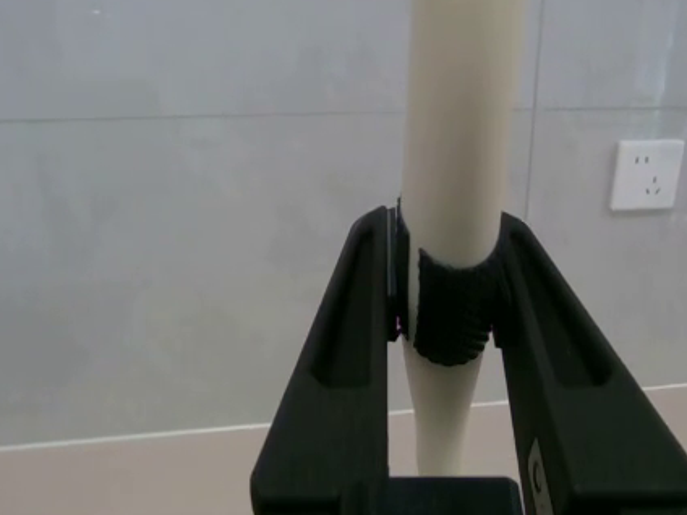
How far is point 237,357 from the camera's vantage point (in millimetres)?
656

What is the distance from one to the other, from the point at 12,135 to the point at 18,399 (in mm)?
302

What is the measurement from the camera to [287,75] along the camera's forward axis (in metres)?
0.562

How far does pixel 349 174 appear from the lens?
1.963 ft

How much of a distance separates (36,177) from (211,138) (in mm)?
179

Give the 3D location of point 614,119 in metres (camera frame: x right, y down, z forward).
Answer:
(0.318, -0.163, 0.597)

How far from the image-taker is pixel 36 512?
575mm

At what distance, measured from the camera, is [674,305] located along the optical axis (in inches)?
26.90

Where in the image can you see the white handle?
(464,109)

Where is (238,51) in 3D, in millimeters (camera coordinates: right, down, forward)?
(-103, -207, 553)

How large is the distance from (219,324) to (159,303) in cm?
7.0

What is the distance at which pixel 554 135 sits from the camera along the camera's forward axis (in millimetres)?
599

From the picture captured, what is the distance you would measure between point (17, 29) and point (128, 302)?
0.287 m

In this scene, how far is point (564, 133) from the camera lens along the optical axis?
0.599 m

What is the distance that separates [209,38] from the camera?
1.797ft
